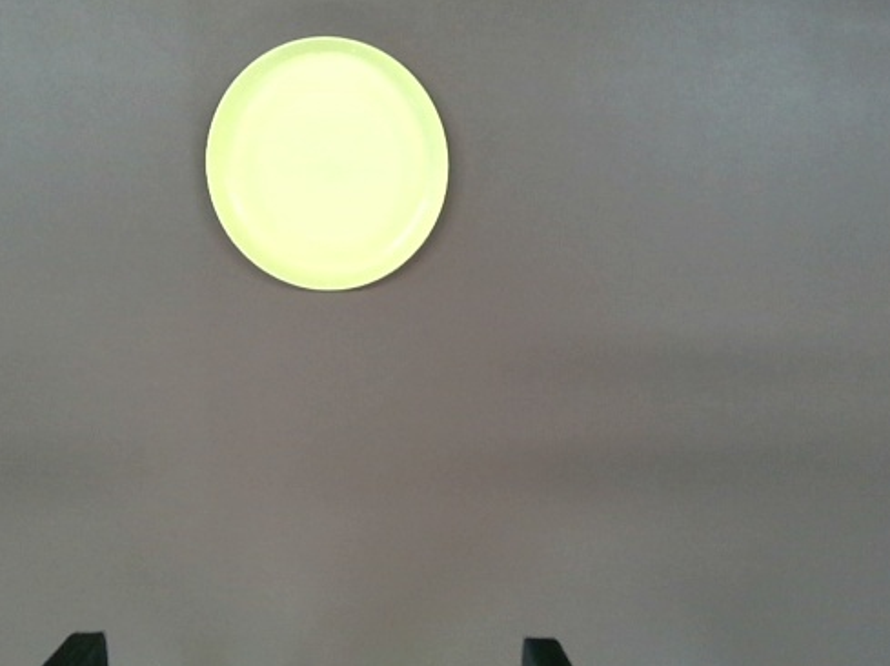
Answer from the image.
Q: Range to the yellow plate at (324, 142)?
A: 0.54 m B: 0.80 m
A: A
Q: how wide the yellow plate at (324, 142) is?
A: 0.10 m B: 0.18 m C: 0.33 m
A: B
